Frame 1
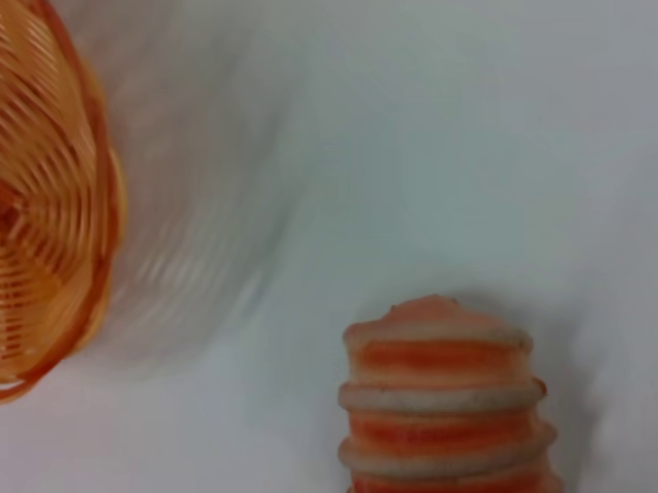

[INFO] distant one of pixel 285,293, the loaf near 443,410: pixel 285,293
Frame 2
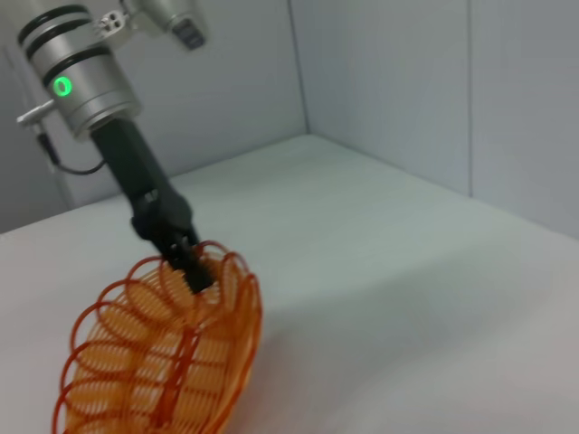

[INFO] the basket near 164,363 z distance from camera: 42.1 centimeters
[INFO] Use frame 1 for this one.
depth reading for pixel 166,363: 21.1 centimeters
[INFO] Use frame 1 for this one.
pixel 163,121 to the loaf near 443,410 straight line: 13.4 centimeters
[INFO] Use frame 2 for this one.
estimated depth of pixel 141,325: 43.1 centimeters
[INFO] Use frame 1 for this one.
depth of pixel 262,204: 21.0 centimeters
